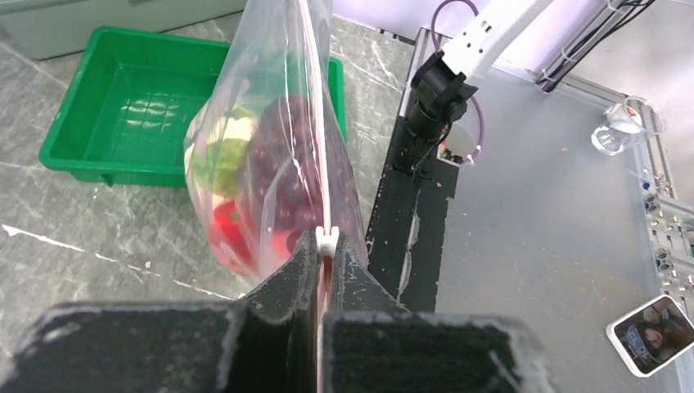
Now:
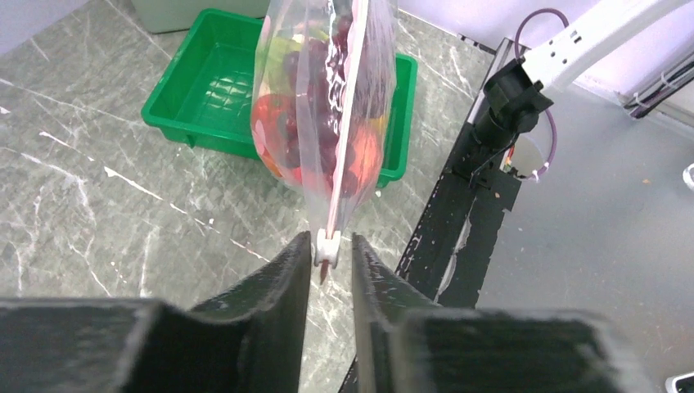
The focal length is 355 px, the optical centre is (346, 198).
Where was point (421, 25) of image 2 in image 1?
[339, 22]
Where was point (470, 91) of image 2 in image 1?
[398, 84]
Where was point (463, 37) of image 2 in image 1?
[382, 30]
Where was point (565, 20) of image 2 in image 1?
[473, 7]
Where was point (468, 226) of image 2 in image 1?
[417, 220]
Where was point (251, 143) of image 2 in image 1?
[181, 174]
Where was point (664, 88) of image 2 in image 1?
[566, 62]
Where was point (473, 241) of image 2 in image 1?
[424, 234]
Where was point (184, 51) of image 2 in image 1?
[82, 79]
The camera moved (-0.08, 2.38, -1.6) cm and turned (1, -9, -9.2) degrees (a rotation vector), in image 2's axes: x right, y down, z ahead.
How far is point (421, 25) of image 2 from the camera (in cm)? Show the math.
In image 1: (339, 22)
Lens distortion: small
Corrected for the turn = (339, 22) rotated by (-1, 9, 9.2) degrees = (423, 33)
Disparity in y = 33 - 25 = 8 px, too small to triangulate
Depth by eye: about 74.2 cm
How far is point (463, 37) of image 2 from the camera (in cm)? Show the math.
In image 1: (382, 30)
Lens distortion: small
Corrected for the turn = (382, 30) rotated by (-1, 9, 9.2) degrees = (466, 44)
Disparity in y = 44 - 37 = 7 px, too small to triangulate
Depth by eye: about 76.6 cm
